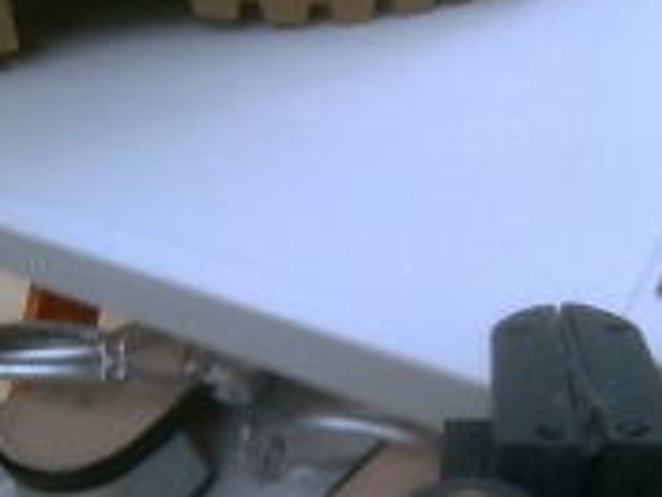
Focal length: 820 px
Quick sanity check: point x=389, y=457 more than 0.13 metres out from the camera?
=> yes
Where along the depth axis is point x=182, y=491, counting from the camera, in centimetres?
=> Looks like 29.6 centimetres.
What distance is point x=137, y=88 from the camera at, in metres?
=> 0.210 metres.
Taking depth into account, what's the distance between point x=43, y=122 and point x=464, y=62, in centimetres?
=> Best guess: 9.9 centimetres.
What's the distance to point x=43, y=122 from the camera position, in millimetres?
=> Around 198 millimetres.
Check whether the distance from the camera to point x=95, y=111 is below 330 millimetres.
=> yes
